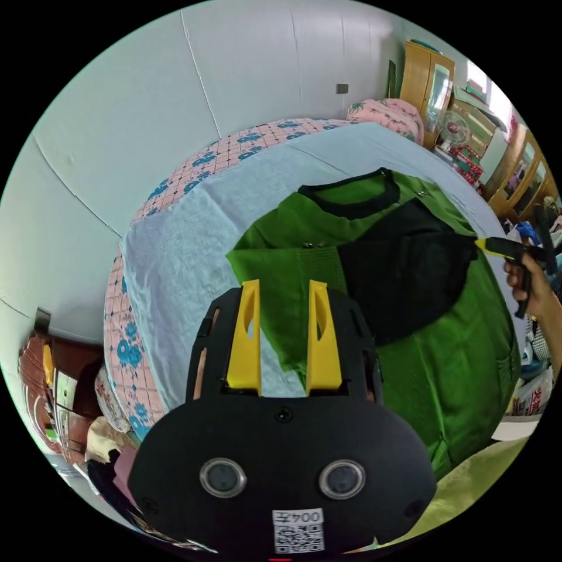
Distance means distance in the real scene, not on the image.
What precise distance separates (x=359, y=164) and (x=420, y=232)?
0.908 feet

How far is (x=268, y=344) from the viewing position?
0.246 meters

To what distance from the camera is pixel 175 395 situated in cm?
21.2

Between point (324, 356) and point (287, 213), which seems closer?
point (324, 356)

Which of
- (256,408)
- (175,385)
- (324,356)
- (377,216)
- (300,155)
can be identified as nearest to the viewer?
(256,408)

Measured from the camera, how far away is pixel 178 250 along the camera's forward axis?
329 mm

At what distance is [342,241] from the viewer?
28.9 cm

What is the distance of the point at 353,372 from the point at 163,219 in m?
0.533

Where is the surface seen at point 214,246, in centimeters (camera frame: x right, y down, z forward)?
(-14.1, -8.4, 32.1)

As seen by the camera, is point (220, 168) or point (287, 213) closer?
point (287, 213)

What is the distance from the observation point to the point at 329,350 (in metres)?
0.073

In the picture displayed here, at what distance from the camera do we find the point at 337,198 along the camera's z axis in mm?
332

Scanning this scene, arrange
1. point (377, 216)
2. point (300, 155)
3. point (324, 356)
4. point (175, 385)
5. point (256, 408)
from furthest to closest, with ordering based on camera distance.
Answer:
point (300, 155), point (377, 216), point (175, 385), point (324, 356), point (256, 408)

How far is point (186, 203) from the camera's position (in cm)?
38.6

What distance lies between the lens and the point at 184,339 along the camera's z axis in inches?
10.23

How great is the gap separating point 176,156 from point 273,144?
403 millimetres

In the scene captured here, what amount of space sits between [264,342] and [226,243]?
0.207m

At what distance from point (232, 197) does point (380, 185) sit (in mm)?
382

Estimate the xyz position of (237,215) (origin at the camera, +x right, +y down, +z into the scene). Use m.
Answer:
(-0.101, -0.159, 0.343)

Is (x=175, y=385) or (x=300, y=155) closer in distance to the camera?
(x=175, y=385)

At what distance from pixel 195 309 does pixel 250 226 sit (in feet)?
0.647

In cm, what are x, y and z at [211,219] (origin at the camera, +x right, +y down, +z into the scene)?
(-16.7, -15.5, 34.8)

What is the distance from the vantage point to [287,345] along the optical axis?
0.707 feet
